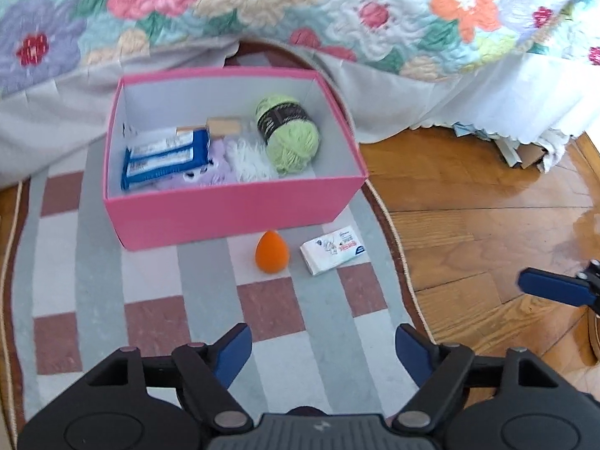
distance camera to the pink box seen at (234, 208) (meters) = 0.326
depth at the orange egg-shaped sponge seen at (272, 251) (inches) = 14.0
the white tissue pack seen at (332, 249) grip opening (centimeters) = 4.4
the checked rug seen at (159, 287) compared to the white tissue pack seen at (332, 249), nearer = checked rug
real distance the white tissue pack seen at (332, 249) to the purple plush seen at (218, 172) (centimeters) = 17.8
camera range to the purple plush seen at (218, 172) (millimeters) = 368
